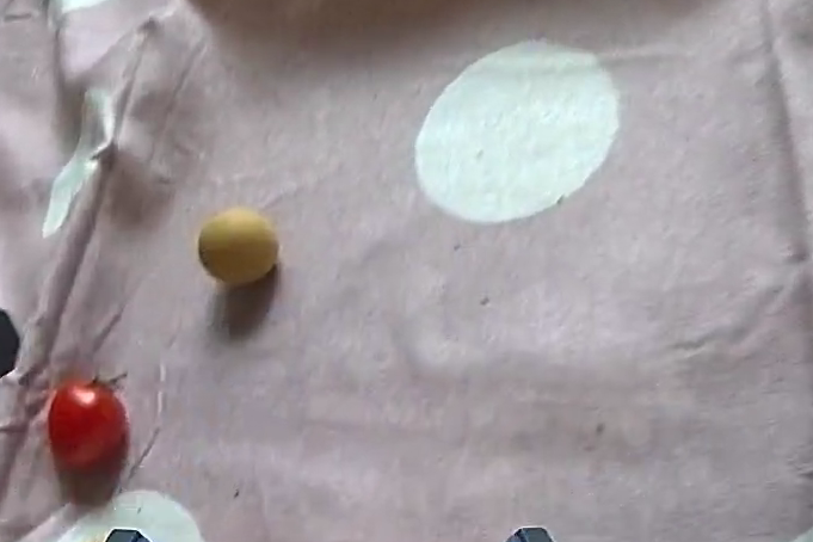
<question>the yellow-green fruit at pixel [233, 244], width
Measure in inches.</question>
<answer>1.1 in.</answer>
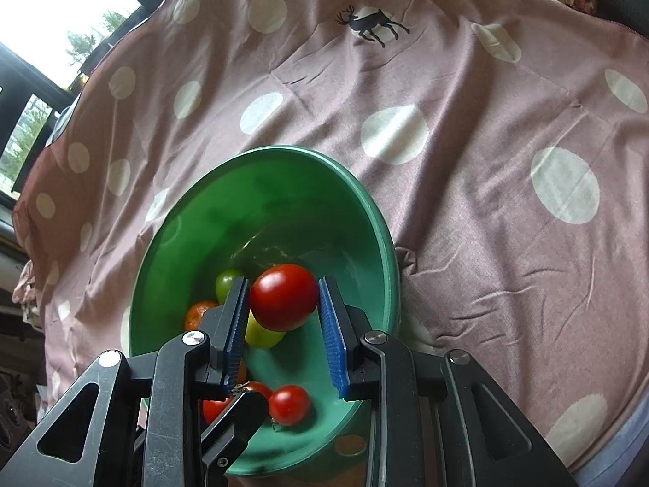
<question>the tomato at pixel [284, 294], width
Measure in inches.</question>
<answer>1.2 in.</answer>
